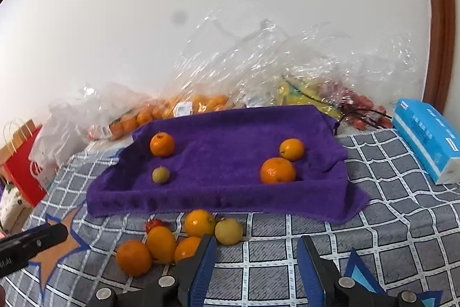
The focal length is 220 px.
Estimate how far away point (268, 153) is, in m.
0.325
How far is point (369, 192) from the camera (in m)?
0.249
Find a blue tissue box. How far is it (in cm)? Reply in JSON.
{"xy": [432, 141], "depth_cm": 23.3}
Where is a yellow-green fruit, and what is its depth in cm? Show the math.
Pixel: (228, 231)
Opposite edges: (214, 231), (243, 231)
Apparent span = 243 - 214 = 29 px
True span ≈ 3.0 cm
Depth = focal length * true span / apparent span = 220 * 3.0 / 29 = 22.8 cm
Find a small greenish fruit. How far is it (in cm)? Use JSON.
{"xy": [161, 175], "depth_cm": 29.0}
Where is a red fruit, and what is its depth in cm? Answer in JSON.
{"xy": [153, 225], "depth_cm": 22.8}
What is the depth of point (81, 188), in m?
0.323
